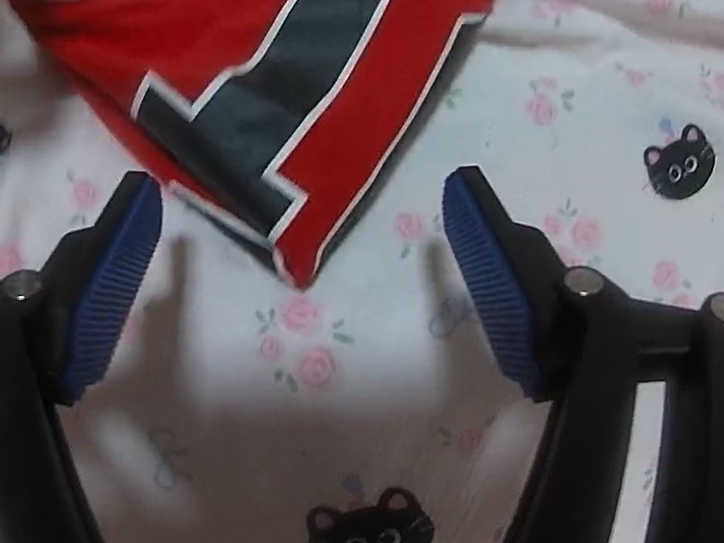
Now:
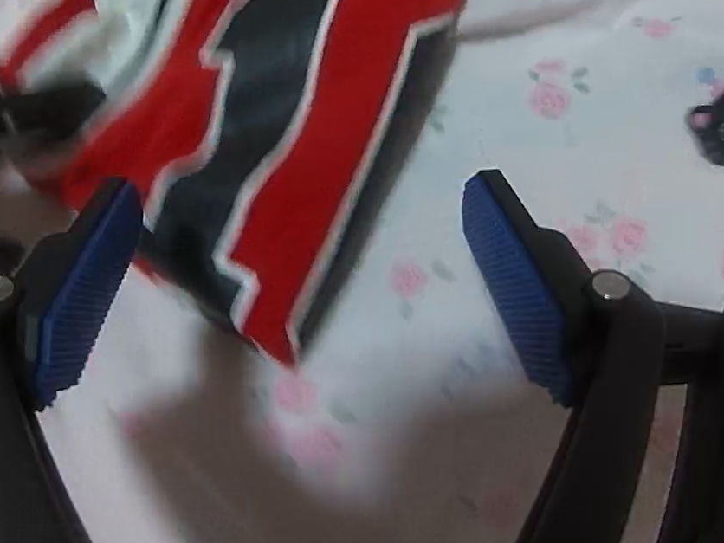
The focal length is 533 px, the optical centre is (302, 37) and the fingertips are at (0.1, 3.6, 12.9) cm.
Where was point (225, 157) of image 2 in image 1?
[268, 75]
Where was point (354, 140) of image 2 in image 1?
[398, 93]
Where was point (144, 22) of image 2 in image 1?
out of view
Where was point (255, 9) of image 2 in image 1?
out of view
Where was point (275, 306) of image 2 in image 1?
[309, 226]
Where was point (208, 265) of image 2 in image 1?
[251, 171]
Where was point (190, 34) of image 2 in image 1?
out of view
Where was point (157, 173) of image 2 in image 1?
[200, 72]
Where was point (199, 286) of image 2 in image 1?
[236, 189]
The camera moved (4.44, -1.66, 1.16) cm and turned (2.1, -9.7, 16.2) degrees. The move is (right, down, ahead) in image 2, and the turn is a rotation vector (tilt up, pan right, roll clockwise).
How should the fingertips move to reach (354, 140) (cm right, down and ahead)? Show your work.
Match in image 1: (398, 93)
Lens distortion: small
Corrected for the turn = (398, 93) rotated by (-2.1, 9.7, -16.2) degrees = (510, 72)
Shift in x = 510 − 354 = 156 px
Pixels from centre = 510 − 302 = 208 px
Depth = (focal length × move right − pixels from centre × move ahead) / shift = (533 × 4.44 − 208 × 1.16) / 156 = (2366.52 − 241.28) / 156 = 2125.24 / 156 = 13.6 cm
Right of the camera = (x − centre x) × depth / focal length = (354 − 302) × 13.6 / 533 = 1.3 cm
Down from the camera = (y − centre y) × depth / focal length = (140 − 37) × 13.6 / 533 = 2.6 cm
Offset = (right, down, depth) − fingertips = (1.3, 2.6, 13.6) − (0.1, 3.6, 12.9) = (1.2, -1.0, 0.7) cm
Is that point where the fingertips would close? maybe
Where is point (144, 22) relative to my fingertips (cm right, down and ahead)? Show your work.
Match in image 1: out of view, so can't triangulate
Depth by eye ≈ 19.1 cm
Right of the camera ≈ -5.9 cm
Down from the camera ≈ -0.5 cm
Offset = (right, down, depth) − fingertips = (-5.9, -0.5, 19.1) − (0.1, 3.6, 12.9) = (-6.0, -4.1, 6.2) cm
Is that point where the fingertips would close? no
